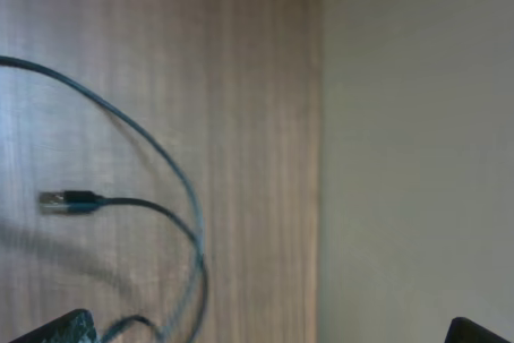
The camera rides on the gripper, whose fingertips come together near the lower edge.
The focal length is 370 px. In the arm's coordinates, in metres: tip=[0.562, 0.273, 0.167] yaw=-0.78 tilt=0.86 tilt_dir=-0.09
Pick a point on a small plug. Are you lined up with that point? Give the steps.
Small plug: pixel (65, 202)
Going straight down, the gripper lands at: (81, 266)
Offset right in the image ≈ -0.010 m
Offset up in the image ≈ 0.040 m
Image right, in the arm's axes = (cos(yaw), sin(yaw)) = (cos(-0.78), sin(-0.78)) = (0.711, -0.703)
Image up, in the arm's axes = (-sin(yaw), cos(yaw)) = (0.703, 0.711)
Move = offset right × image right + offset up × image up = -0.010 × (0.711, -0.703) + 0.040 × (0.703, 0.711) = (0.021, 0.035) m
New position = tip + move = (0.562, 0.273) + (0.021, 0.035) = (0.583, 0.308) m
Length of the move = √(0.021² + 0.035²) = 0.041 m
Lined up (within 0.02 m)? 0.041 ≥ 0.02, so no
